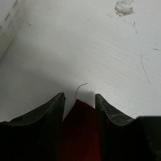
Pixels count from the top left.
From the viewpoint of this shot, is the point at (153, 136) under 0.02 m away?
no
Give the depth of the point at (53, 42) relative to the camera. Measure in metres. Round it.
0.15 m
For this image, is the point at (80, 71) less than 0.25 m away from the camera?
yes
